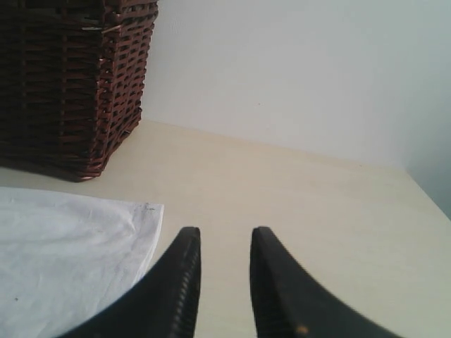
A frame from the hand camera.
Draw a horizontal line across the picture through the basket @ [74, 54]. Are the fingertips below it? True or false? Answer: True
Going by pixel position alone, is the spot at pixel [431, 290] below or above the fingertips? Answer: Below
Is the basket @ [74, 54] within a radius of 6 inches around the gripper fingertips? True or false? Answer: False
